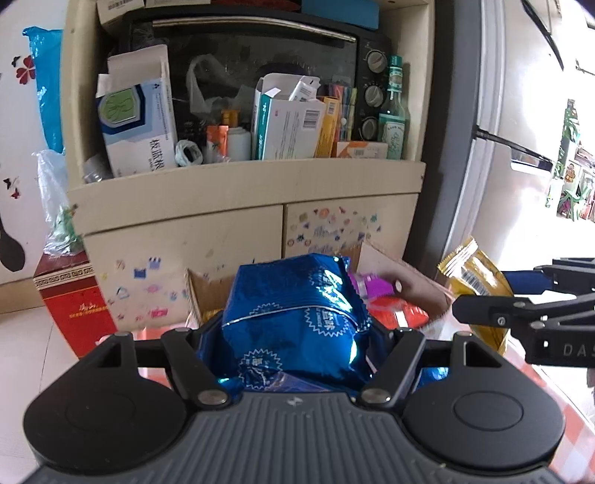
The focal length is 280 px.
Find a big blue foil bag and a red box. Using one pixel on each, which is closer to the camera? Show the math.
Big blue foil bag: at (296, 323), depth ≈ 10.0 cm
Red box: at (65, 281), depth ≈ 41.9 cm
Comparison: 10.0 < 41.9
Closer: big blue foil bag
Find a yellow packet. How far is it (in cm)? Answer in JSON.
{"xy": [468, 267], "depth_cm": 15.8}
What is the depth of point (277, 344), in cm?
9.6
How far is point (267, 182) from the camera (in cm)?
33.8
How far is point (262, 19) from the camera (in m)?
0.272
